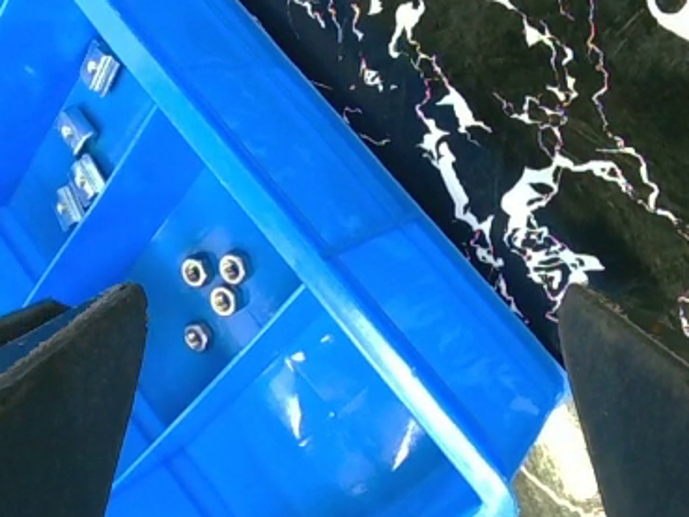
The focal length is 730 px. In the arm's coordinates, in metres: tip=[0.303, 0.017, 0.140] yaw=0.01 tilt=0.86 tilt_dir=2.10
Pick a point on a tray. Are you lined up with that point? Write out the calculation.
Tray: pixel (258, 135)
Where the gripper would land if lowered straight down: (533, 215)
Offset right in the image ~ -0.073 m
Offset up in the image ~ 0.030 m
Image right, in the arm's axes = (cos(yaw), sin(yaw)) = (cos(0.01), sin(0.01)) = (1.000, 0.010)
Image up, in the arm's axes = (-sin(yaw), cos(yaw)) = (-0.010, 1.000)
Move = offset right * image right + offset up * image up = -0.073 * (1.000, 0.010) + 0.030 * (-0.010, 1.000) = (-0.073, 0.029) m
New position = tip + move = (0.303, 0.017) + (-0.073, 0.029) = (0.230, 0.046) m
Distance to move = sqrt((-0.073)**2 + 0.029**2) = 0.079 m
Lined up (within 0.02 m)? 0.079 >= 0.02, so no
